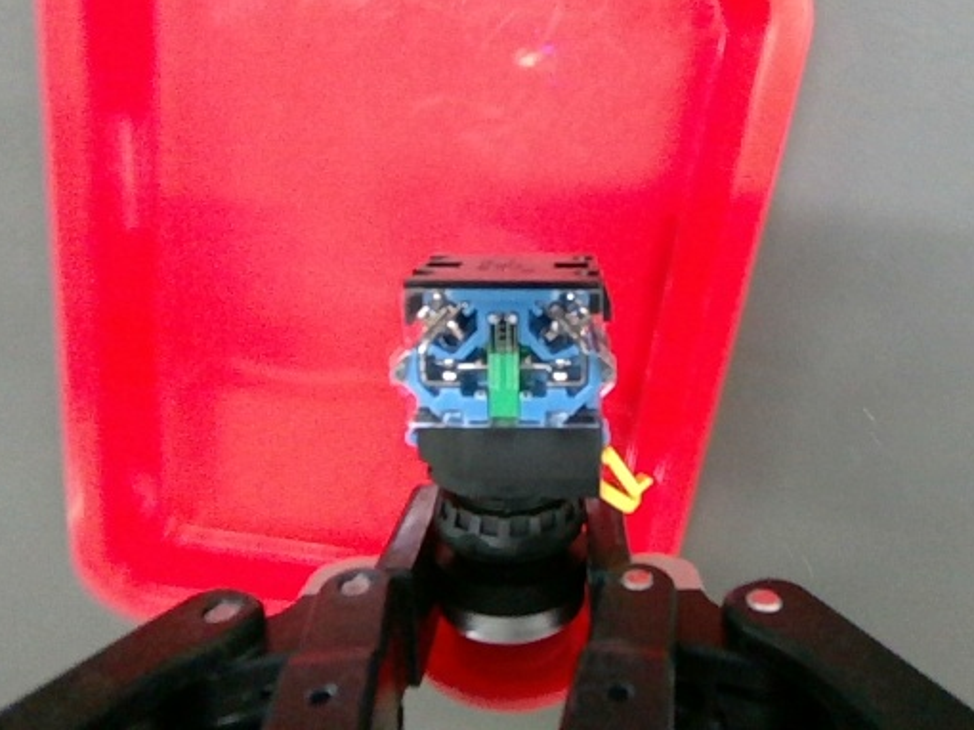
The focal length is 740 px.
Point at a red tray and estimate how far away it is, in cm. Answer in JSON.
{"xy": [342, 60], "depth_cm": 28.5}
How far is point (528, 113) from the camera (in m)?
0.293
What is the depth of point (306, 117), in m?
0.292
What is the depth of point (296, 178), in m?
0.300
